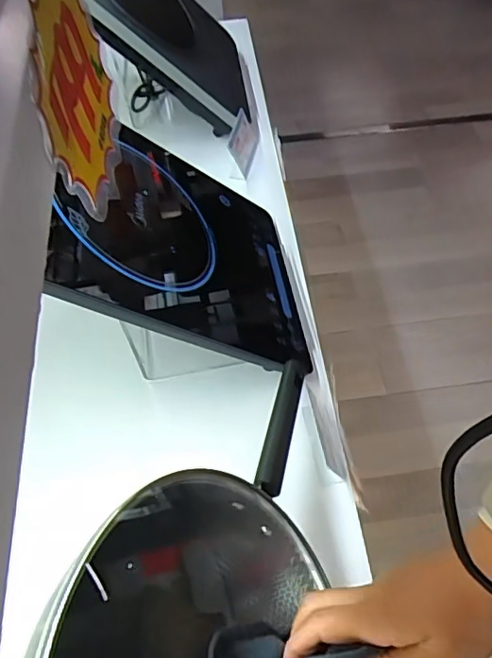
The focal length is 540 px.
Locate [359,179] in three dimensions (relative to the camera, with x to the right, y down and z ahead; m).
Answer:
(0.339, -0.445, 1.621)

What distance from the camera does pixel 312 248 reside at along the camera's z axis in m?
1.49

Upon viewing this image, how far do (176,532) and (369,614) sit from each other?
0.27 m

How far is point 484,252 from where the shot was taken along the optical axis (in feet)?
4.72

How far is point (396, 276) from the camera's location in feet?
4.70

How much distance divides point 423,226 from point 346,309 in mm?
385

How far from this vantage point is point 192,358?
0.69 metres

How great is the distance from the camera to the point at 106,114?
0.43 metres

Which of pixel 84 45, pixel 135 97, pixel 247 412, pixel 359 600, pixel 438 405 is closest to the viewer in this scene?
pixel 359 600

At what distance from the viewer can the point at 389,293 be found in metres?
1.40

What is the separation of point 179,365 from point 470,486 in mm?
721

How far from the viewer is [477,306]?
4.425ft

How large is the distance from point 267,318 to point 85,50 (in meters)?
0.35

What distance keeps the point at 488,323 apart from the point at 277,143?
0.74m

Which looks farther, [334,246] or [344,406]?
[334,246]

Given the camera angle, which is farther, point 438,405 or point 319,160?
point 319,160

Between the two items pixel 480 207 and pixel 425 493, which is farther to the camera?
pixel 480 207

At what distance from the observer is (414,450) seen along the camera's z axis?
3.667 ft

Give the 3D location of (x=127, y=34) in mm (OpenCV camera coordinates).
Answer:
(-167, -414, 789)

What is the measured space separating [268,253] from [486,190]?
3.589 feet

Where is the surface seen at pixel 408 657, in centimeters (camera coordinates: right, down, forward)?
(9.7, 19.5, 31.1)

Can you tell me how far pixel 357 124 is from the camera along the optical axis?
1753 millimetres

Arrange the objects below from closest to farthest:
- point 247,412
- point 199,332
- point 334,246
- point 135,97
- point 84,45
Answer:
1. point 84,45
2. point 199,332
3. point 247,412
4. point 135,97
5. point 334,246
